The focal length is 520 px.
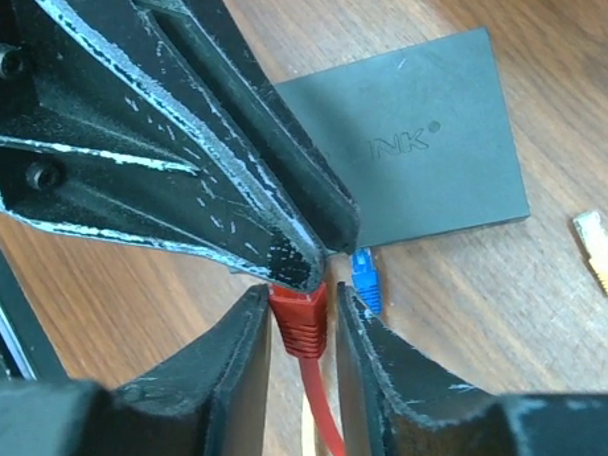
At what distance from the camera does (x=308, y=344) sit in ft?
0.462

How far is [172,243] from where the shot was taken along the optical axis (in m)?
0.122

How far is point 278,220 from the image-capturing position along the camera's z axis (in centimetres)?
10.8

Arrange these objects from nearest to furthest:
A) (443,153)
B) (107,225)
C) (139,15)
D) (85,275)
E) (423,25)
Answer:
(139,15), (107,225), (443,153), (423,25), (85,275)

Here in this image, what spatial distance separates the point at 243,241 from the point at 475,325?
0.195 metres

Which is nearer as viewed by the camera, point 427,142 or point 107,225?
point 107,225

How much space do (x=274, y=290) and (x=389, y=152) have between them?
15.5 centimetres

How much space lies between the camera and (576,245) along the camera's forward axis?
26.4cm

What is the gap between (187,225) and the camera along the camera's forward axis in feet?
0.398

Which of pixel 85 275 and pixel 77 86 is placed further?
pixel 85 275

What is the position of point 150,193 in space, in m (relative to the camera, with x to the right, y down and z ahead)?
(-0.036, -0.008, 0.121)

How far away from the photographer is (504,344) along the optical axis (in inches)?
10.57

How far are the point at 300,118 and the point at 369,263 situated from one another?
8.7 cm

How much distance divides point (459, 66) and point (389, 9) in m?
0.066

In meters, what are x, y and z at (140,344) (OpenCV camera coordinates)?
(-0.103, 0.073, 0.326)

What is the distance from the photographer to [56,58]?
4.27 inches

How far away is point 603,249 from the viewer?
0.822 feet

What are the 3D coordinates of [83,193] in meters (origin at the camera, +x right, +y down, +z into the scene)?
(-0.055, -0.009, 0.130)

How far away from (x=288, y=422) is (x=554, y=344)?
0.490 ft

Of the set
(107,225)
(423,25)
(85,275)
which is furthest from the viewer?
(85,275)

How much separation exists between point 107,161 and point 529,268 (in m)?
0.223

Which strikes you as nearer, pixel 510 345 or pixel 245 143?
pixel 245 143

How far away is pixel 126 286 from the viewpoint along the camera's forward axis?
1.090 feet
